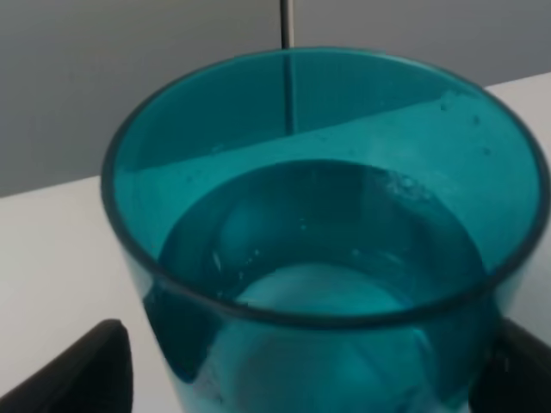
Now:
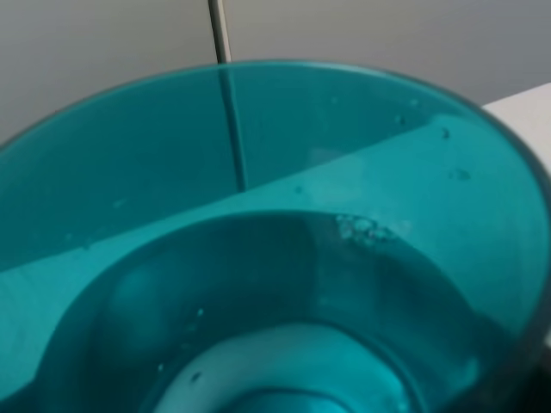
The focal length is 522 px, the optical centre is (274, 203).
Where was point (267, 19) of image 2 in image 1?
out of view
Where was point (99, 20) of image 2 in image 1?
out of view
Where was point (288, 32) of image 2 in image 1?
out of view
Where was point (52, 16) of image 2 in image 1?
out of view
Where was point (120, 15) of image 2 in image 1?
out of view
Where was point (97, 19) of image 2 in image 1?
out of view
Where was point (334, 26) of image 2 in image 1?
out of view
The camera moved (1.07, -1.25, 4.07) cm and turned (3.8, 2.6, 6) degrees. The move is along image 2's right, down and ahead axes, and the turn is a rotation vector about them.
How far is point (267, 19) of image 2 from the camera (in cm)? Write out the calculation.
Same point in image 1: out of view, so can't triangulate
Estimated depth: about 32.5 cm
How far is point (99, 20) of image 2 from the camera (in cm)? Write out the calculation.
Same point in image 1: out of view, so can't triangulate
Estimated depth: about 28.8 cm
